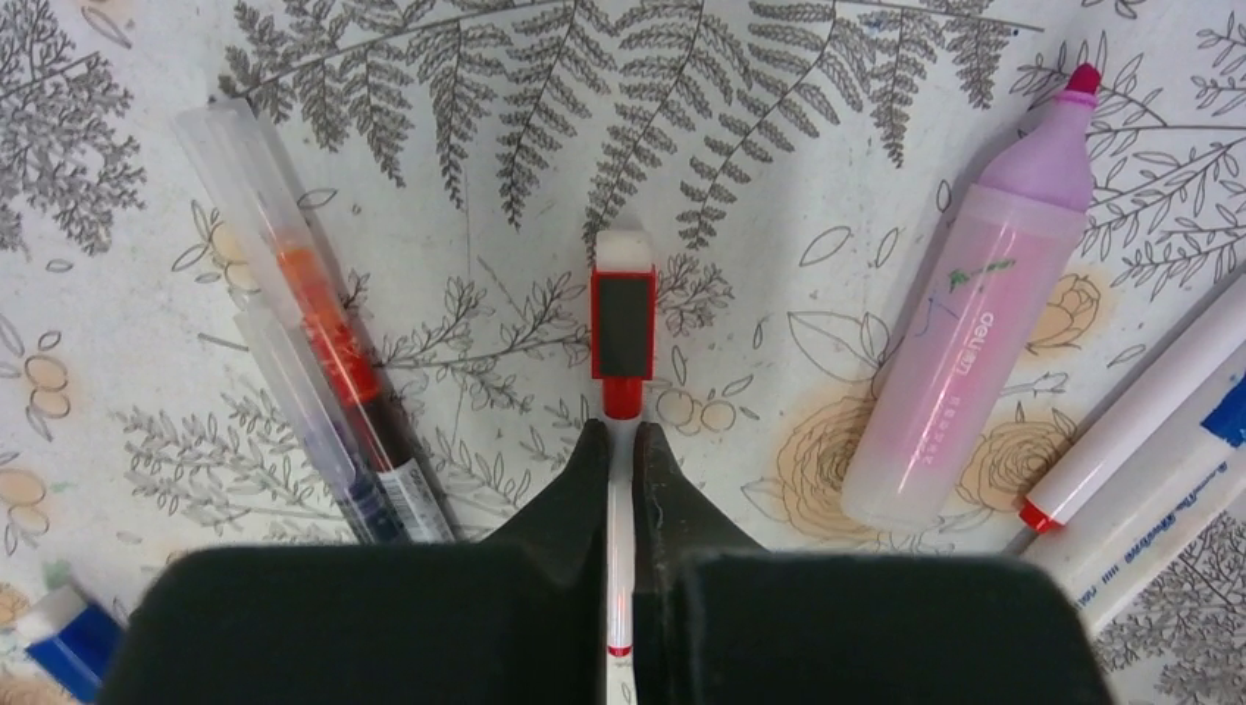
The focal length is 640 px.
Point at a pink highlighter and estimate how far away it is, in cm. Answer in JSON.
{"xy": [1018, 226], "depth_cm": 12.1}
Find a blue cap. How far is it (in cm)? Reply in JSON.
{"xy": [66, 627], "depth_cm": 16.6}
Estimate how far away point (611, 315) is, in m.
0.132
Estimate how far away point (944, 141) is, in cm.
12.9
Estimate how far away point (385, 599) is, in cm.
3.2
